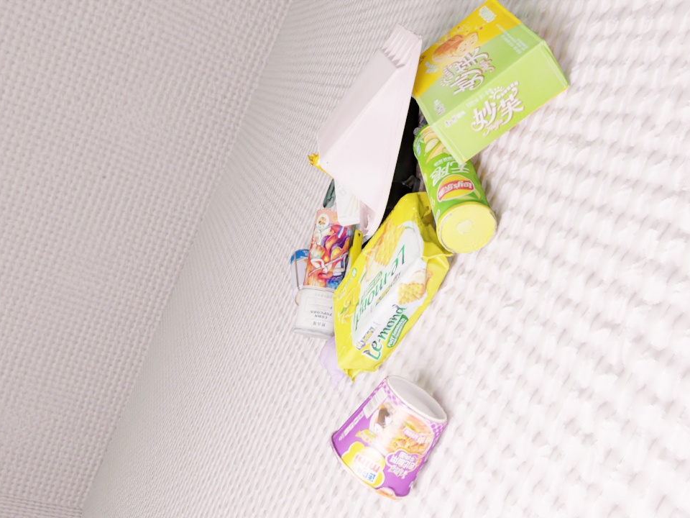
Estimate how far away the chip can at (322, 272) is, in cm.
112.5
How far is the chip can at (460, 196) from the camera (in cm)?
85.2
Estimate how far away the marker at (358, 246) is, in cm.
112.9
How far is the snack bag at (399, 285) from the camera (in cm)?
90.9
